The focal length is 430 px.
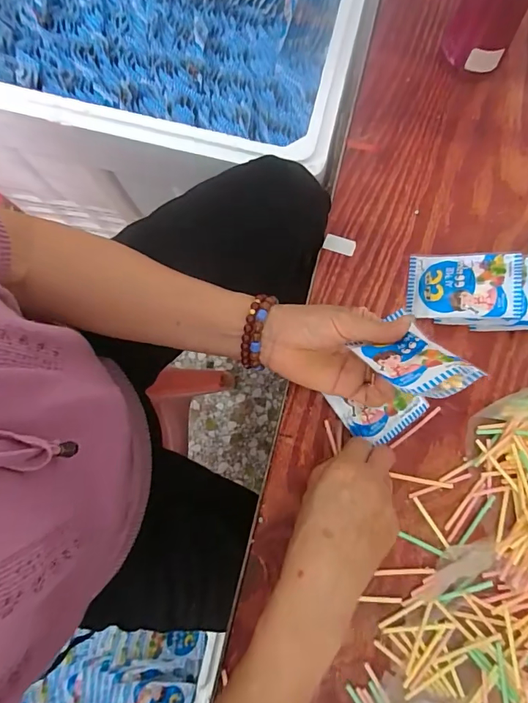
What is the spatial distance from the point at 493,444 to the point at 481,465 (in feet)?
0.075

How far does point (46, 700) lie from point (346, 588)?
2.334ft

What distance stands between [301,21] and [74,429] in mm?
581

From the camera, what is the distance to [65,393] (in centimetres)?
30.1

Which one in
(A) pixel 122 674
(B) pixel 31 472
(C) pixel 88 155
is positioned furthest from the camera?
(A) pixel 122 674

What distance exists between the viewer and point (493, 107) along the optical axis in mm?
442

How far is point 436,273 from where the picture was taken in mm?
412

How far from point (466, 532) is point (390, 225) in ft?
0.997

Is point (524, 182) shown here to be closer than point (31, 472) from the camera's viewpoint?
No

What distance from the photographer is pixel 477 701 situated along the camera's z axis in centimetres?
36.7

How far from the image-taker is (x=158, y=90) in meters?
0.594

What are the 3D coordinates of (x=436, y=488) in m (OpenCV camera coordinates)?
(0.162, 0.126, 0.398)

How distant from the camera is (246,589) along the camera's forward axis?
40.2 cm

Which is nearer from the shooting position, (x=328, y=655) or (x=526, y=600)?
(x=328, y=655)

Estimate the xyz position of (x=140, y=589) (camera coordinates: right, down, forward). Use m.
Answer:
(-0.130, 0.258, 0.514)

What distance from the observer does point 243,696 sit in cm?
28.0

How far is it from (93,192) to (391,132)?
0.410 metres

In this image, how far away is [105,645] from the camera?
0.750m

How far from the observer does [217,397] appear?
41.25 inches

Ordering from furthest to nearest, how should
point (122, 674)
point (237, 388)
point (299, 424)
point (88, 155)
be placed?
point (237, 388), point (122, 674), point (88, 155), point (299, 424)

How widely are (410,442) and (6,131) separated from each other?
56.3 cm

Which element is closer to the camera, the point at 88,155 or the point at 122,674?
the point at 88,155

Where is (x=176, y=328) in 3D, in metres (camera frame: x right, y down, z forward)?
(-0.070, -0.021, 0.368)
